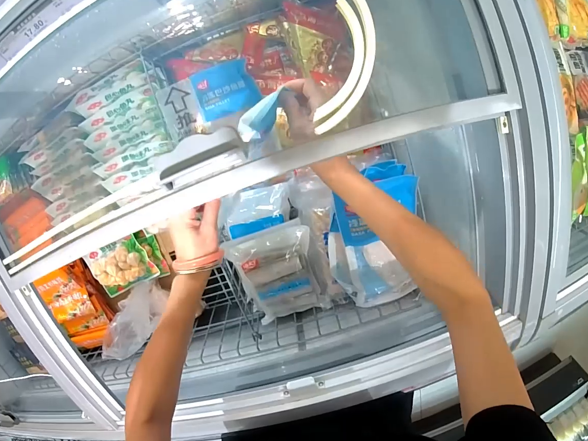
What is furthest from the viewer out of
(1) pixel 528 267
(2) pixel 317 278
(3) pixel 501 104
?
(2) pixel 317 278

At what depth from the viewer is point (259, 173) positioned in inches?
11.19

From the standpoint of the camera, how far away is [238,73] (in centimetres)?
57.2

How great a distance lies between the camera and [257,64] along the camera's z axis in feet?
1.97

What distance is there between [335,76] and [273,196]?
0.29 m

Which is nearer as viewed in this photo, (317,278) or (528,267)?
(528,267)

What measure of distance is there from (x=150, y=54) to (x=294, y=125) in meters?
0.42

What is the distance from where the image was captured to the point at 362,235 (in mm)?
498

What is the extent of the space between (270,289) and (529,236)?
511 mm

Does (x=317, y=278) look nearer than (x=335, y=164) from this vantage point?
No

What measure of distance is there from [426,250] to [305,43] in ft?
1.56

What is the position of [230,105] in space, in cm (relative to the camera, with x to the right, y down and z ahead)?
(-12.5, -23.4, 59.7)

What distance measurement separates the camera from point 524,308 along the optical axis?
366 millimetres

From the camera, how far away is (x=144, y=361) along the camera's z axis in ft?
1.04

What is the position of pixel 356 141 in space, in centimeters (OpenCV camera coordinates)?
(5.6, -7.1, 27.4)

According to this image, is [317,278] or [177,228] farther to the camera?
[317,278]

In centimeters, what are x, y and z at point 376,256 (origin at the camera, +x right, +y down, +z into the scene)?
(14.8, 6.3, 54.8)

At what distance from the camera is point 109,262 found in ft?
2.27

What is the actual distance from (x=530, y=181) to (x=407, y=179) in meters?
0.20

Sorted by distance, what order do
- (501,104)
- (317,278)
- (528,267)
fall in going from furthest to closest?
(317,278), (528,267), (501,104)

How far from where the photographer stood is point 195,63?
23.32 inches

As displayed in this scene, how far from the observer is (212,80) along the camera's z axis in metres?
0.58

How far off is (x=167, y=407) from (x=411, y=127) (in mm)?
415
